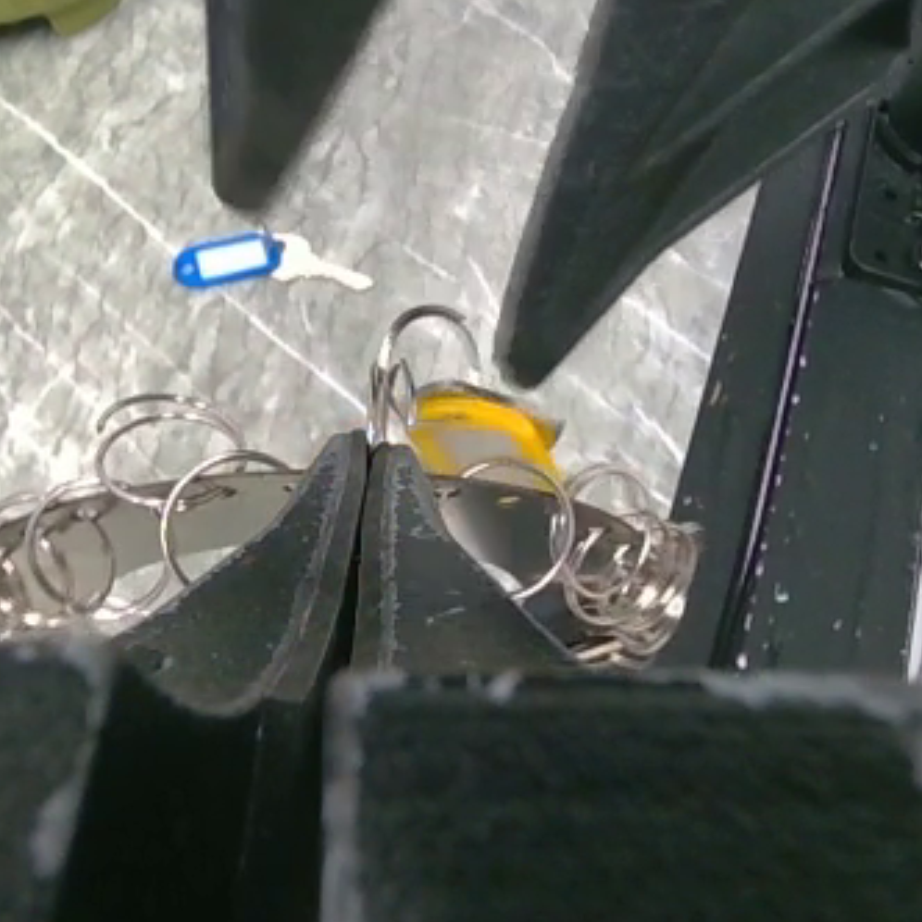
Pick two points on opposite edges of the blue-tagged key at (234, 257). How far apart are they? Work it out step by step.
Physical span ≈ 5.0 cm
Opposite edges: (173, 271), (281, 248)
Apparent span = √((281 - 173)² + (271 - 248)²) = 110 px
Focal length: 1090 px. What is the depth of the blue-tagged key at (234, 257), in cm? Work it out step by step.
Distance from the camera = focal length · physical span / apparent span = 1090 · 5.0 / 110 = 49.5 cm
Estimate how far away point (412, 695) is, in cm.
3.4
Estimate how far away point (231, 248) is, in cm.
49.2
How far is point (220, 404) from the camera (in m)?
0.454
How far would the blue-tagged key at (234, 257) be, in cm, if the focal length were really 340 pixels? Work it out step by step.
Distance from the camera = focal length · physical span / apparent span = 340 · 5.0 / 110 = 15.5 cm
